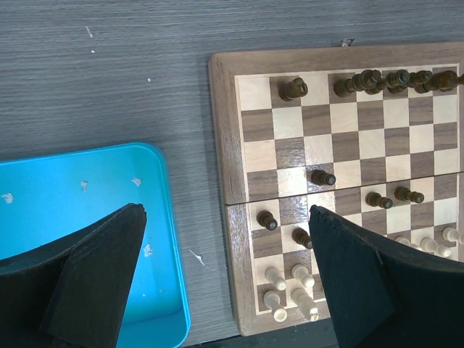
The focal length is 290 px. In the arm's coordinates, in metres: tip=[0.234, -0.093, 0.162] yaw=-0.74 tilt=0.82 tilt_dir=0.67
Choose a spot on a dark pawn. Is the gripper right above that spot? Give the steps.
Dark pawn: at (264, 217)
Going straight down, the gripper lands at: (202, 183)
Error right in the image ≈ 0.058 m
Error up in the image ≈ -0.032 m
Image right, in the arm's axes = (cos(yaw), sin(yaw)) = (cos(-0.74), sin(-0.74)) = (0.738, -0.674)
Image up, in the arm's axes = (-sin(yaw), cos(yaw)) = (0.674, 0.738)
Move = error right · image right + error up · image up = 0.058 · (0.738, -0.674) + (-0.032) · (0.674, 0.738) = (0.021, -0.063) m
Target = tip + move = (0.234, -0.093) + (0.021, -0.063) = (0.255, -0.156) m
Length of the move = √(0.021² + (-0.063)²) = 0.066 m
Lined up (within 0.02 m)? 0.066 ≥ 0.02, so no
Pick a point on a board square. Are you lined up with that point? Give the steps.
Board square: at (316, 116)
Going straight down, the gripper lands at: (202, 183)
Error right in the image ≈ 0.111 m
Error up in the image ≈ 0.068 m
Image right, in the arm's axes = (cos(yaw), sin(yaw)) = (cos(-0.74), sin(-0.74)) = (0.738, -0.674)
Image up, in the arm's axes = (-sin(yaw), cos(yaw)) = (0.674, 0.738)
Move = error right · image right + error up · image up = 0.111 · (0.738, -0.674) + 0.068 · (0.674, 0.738) = (0.128, -0.025) m
Target = tip + move = (0.234, -0.093) + (0.128, -0.025) = (0.362, -0.118) m
Length of the move = √(0.128² + (-0.025)²) = 0.130 m
Lined up (within 0.02 m)? 0.130 ≥ 0.02, so no
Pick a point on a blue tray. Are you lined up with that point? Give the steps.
Blue tray: at (61, 192)
Going straight down, the gripper lands at: (202, 183)
Error right in the image ≈ -0.134 m
Error up in the image ≈ -0.007 m
Image right, in the arm's axes = (cos(yaw), sin(yaw)) = (cos(-0.74), sin(-0.74)) = (0.738, -0.674)
Image up, in the arm's axes = (-sin(yaw), cos(yaw)) = (0.674, 0.738)
Move = error right · image right + error up · image up = -0.134 · (0.738, -0.674) + (-0.007) · (0.674, 0.738) = (-0.104, 0.085) m
Target = tip + move = (0.234, -0.093) + (-0.104, 0.085) = (0.130, -0.008) m
Length of the move = √((-0.104)² + 0.085²) = 0.134 m
Lined up (within 0.02 m)? 0.134 ≥ 0.02, so no
